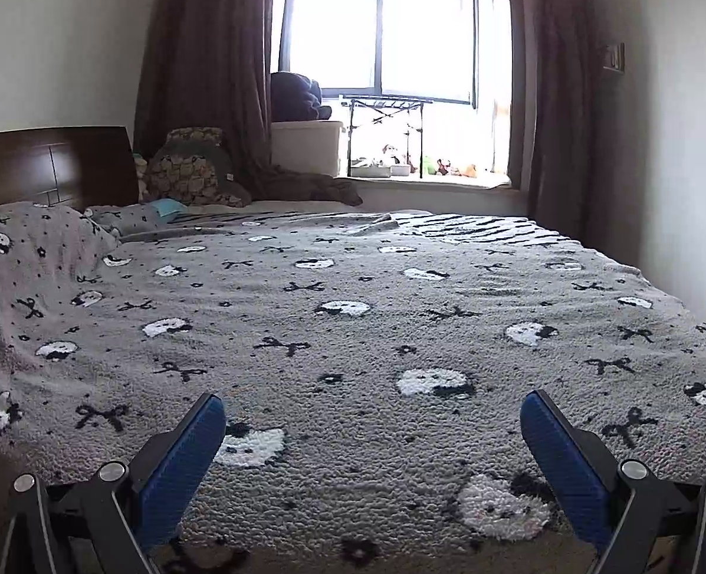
Q1. Is it more than 39 in from the camera to pixel (237,137)?
a. No
b. Yes
A1. b.

Q2. Estimate the distance from the camera to pixel (130,380).
a. 33.7 in
b. 15.8 in
c. 71.8 in
A2. b.

Q3. Say the depth of pixel (618,455).
a. 21.4 in
b. 5.0 in
c. 10.4 in
d. 2.4 in
A3. c.

Q4. between pixel (329,65) and pixel (527,294) which is further from camera
a. pixel (527,294)
b. pixel (329,65)
A4. b.

